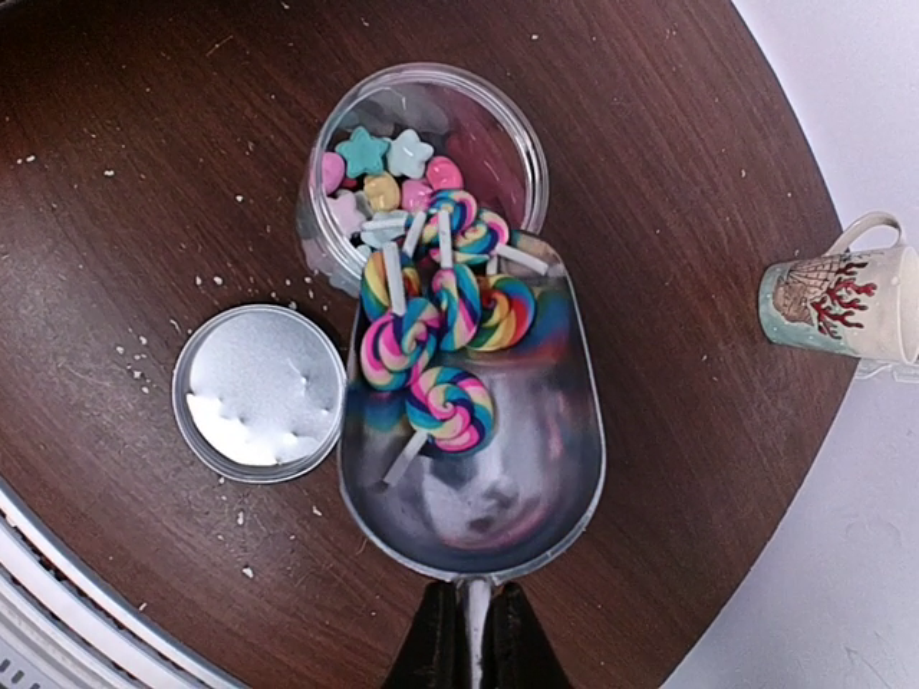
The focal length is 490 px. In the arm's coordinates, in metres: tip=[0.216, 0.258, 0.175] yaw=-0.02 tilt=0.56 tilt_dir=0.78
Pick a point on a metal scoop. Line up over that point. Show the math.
Metal scoop: pixel (477, 520)
Going straight down, the gripper lands at: (345, 442)
Error right in the image ≈ 0.004 m
Error up in the image ≈ 0.015 m, after correcting for the viewing angle (in raw pixels, the point is below the landing spot)
Image right, in the arm's axes = (cos(yaw), sin(yaw)) = (cos(-0.02), sin(-0.02)) = (1.000, -0.020)
Image up, in the arm's axes = (-sin(yaw), cos(yaw)) = (0.020, 1.000)
Move = error right * image right + error up * image up = 0.004 * (1.000, -0.020) + 0.015 * (0.020, 1.000) = (0.004, 0.015) m
Goal = tip + move = (0.216, 0.258) + (0.004, 0.015) = (0.220, 0.273) m
Distance to move = sqrt(0.004^2 + 0.015^2) = 0.016 m
Lined up already (within 0.02 m)? 0.016 < 0.02, so yes
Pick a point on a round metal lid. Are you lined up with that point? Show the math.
Round metal lid: pixel (260, 373)
Going straight down, the gripper lands at: (345, 442)
Error right in the image ≈ -0.043 m
Error up in the image ≈ 0.038 m
Image right, in the arm's axes = (cos(yaw), sin(yaw)) = (cos(-0.02), sin(-0.02)) = (1.000, -0.020)
Image up, in the arm's axes = (-sin(yaw), cos(yaw)) = (0.020, 1.000)
Move = error right * image right + error up * image up = -0.043 * (1.000, -0.020) + 0.038 * (0.020, 1.000) = (-0.042, 0.039) m
Goal = tip + move = (0.216, 0.258) + (-0.042, 0.039) = (0.174, 0.297) m
Distance to move = sqrt((-0.042)^2 + 0.039^2) = 0.057 m
Lined up (within 0.02 m)? 0.057 >= 0.02, so no
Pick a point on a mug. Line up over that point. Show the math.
Mug: pixel (843, 302)
Going straight down, the gripper lands at: (345, 442)
Error right in the image ≈ 0.344 m
Error up in the image ≈ 0.074 m
Image right, in the arm's axes = (cos(yaw), sin(yaw)) = (cos(-0.02), sin(-0.02)) = (1.000, -0.020)
Image up, in the arm's axes = (-sin(yaw), cos(yaw)) = (0.020, 1.000)
Move = error right * image right + error up * image up = 0.344 * (1.000, -0.020) + 0.074 * (0.020, 1.000) = (0.345, 0.067) m
Goal = tip + move = (0.216, 0.258) + (0.345, 0.067) = (0.561, 0.325) m
Distance to move = sqrt(0.345^2 + 0.067^2) = 0.351 m
Lined up already (within 0.02 m)? 0.351 >= 0.02, so no
